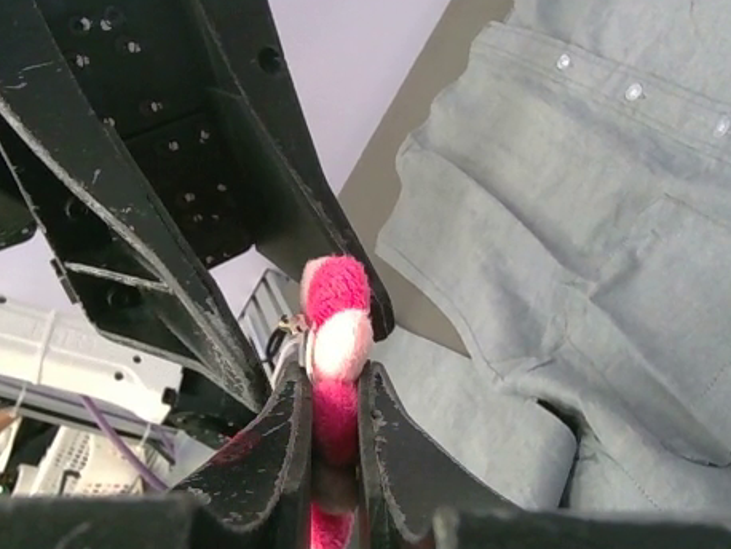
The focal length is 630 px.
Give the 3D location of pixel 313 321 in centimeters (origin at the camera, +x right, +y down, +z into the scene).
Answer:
(-1.1, 1.0, 13.0)

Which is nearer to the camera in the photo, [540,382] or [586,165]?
[540,382]

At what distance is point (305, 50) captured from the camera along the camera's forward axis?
2.480 feet

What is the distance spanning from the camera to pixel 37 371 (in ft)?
1.574

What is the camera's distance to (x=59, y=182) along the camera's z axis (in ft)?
0.556

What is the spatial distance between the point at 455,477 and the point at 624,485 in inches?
10.16

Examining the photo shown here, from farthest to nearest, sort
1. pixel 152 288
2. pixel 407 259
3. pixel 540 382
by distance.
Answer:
pixel 407 259
pixel 540 382
pixel 152 288

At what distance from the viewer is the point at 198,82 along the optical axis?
0.607 ft

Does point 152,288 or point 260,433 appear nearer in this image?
point 260,433

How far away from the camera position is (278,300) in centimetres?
80.0

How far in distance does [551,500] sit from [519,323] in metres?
0.132

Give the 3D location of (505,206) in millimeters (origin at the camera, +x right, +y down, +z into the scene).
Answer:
(107, -52, 481)

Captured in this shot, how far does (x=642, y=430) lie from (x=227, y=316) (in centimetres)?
24.5

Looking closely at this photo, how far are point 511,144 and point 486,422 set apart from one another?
0.758 ft

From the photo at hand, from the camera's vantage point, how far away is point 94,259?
6.96 inches

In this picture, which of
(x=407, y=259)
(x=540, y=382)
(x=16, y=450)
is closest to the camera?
(x=540, y=382)

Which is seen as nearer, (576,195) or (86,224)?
(86,224)

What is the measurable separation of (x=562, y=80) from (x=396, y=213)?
0.205 m

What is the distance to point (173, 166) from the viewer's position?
191 mm

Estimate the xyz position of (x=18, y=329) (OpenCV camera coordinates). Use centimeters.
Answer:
(-26.8, 4.3, 47.5)

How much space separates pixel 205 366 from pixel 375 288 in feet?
0.160

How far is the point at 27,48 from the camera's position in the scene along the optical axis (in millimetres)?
145

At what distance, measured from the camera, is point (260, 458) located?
0.287 ft
